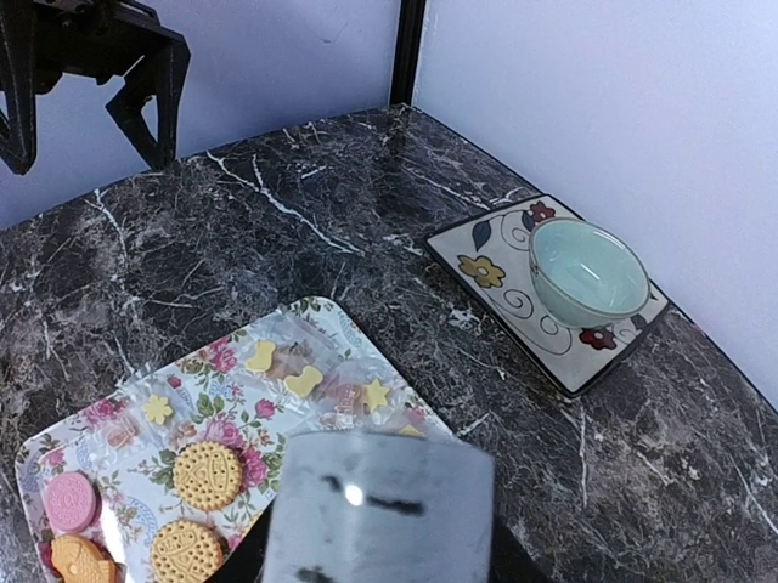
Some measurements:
From the camera's perspective, should a hand pushing the round cookie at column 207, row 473 sideways toward the gripper start on its right or left side?
=> Left
Taking max over x of the image's centre point and the round cookie, which would be picked, the object or the centre?
=> The centre
